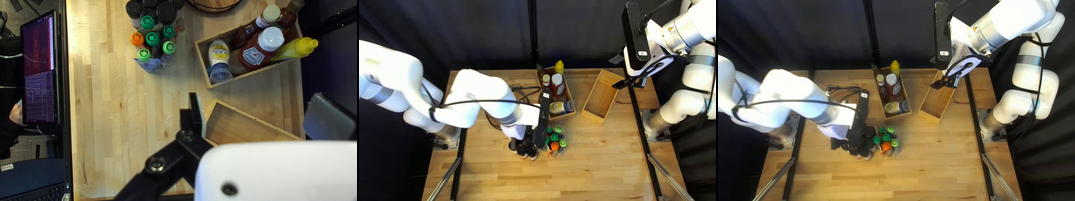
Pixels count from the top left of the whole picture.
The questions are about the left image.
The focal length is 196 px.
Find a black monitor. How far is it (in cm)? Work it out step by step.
Pixel: (39, 70)
Edges: (39, 17), (41, 124)
Size in the image = sqrt((41 - 39)^2 + (124 - 17)^2) = 107 px
Real size ≈ 35.3 cm
Distance = focal length * real size / size in the image = 196 * 35.3 / 107 = 64.7 cm
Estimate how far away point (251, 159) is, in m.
0.073
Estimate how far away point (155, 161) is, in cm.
9.4
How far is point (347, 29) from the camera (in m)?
0.665
